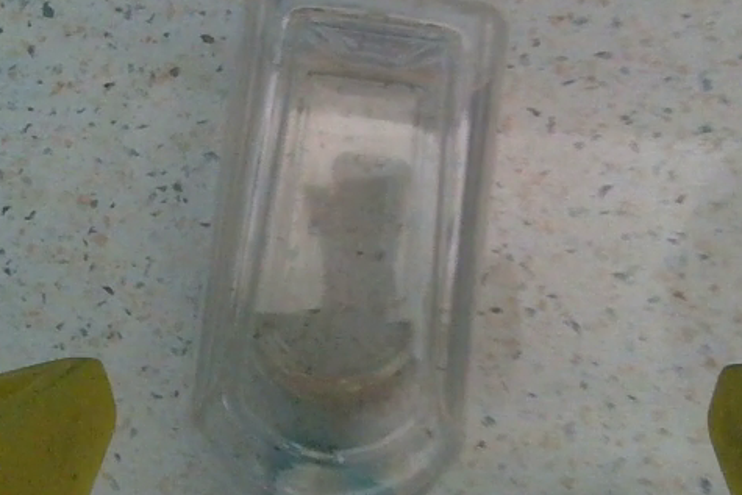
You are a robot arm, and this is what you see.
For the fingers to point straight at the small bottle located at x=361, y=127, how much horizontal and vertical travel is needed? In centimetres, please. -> left by 1.4, up by 0.4
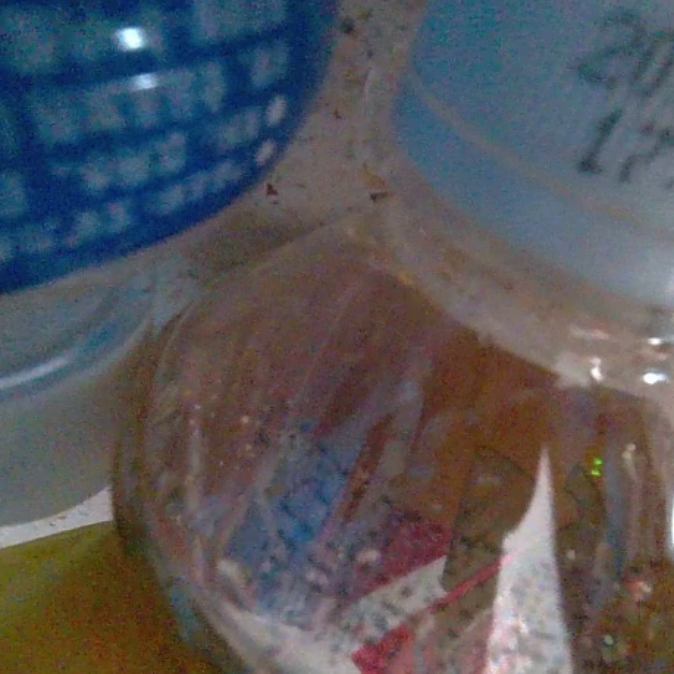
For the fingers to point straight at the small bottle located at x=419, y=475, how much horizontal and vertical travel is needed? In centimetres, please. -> right by 0.3, up by 2.9
